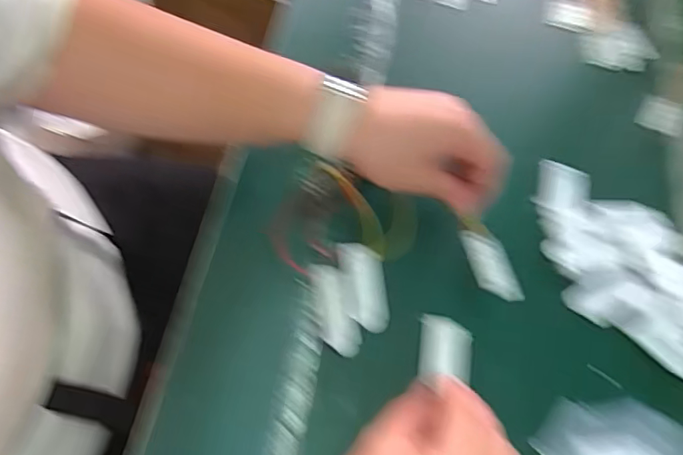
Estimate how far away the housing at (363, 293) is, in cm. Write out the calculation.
Edge pixels: (357, 243), (370, 331)
Actual span ≈ 6.7 cm
Span in pixels = √((370 − 357)² + (331 − 243)²) = 89 px
Focal length ≈ 520 px
Distance from the camera = focal length × actual span ÷ span in pixels = 520 × 6.7 ÷ 89 = 39.1 cm
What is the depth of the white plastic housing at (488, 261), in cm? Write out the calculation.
Edge pixels: (461, 230), (523, 299)
Actual span ≈ 6.8 cm
Span in pixels = √((523 − 461)² + (299 − 230)²) = 93 px
Distance from the camera = focal length × actual span ÷ span in pixels = 520 × 6.8 ÷ 93 = 38.0 cm
